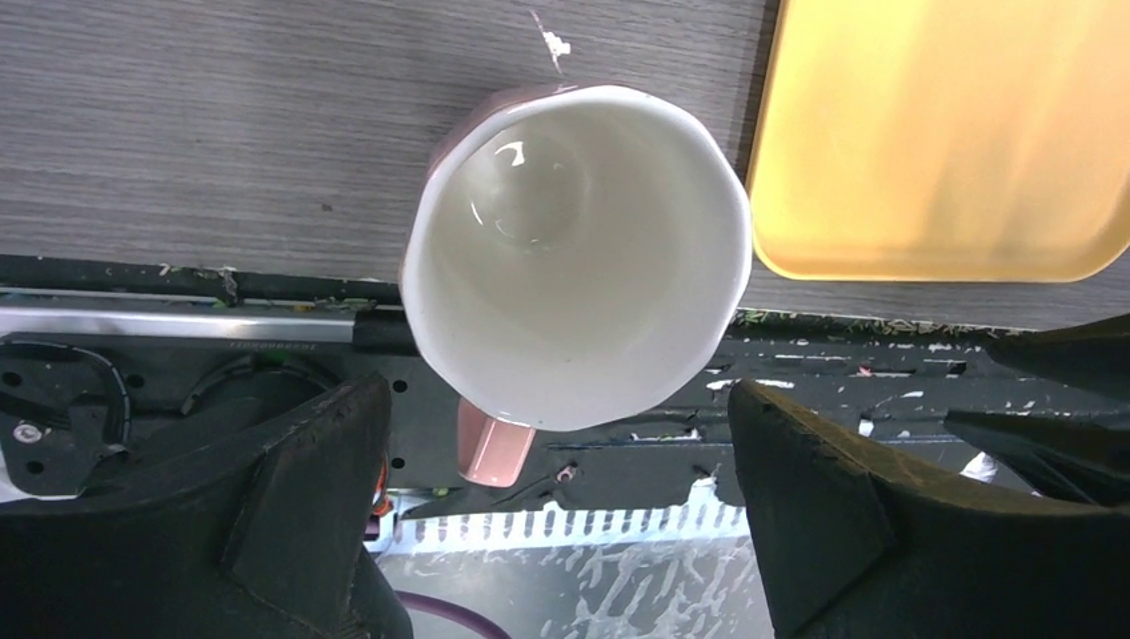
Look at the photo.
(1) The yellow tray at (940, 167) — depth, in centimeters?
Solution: About 26.6 cm from the camera.
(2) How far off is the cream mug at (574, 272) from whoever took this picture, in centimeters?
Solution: I'd say 22.3 cm.
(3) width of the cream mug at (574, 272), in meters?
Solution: Best guess: 0.079 m.
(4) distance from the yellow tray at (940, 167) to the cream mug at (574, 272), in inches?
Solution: It comes to 7.2 in.
